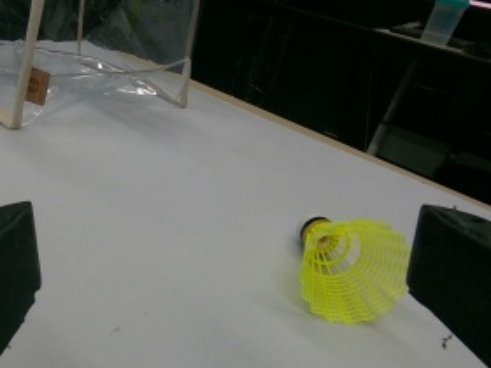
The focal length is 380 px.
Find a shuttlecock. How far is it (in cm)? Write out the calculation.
Location: (349, 268)
Edges: (354, 219), (354, 323)
Size in pixels = 323 - 219 = 104 px
Real size ~ 6.2 cm
Depth = focal length * real size / size in pixels = 380 * 6.2 / 104 = 22.7 cm
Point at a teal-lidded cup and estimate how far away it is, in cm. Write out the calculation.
Location: (448, 14)
Edges: (433, 8), (458, 23)
Size in pixels = sqrt((458 - 433)**2 + (23 - 8)**2) = 29 px
Real size ~ 8.5 cm
Depth = focal length * real size / size in pixels = 380 * 8.5 / 29 = 111.4 cm
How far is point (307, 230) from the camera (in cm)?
26.4
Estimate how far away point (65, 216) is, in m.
0.259
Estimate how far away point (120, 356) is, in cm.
17.9
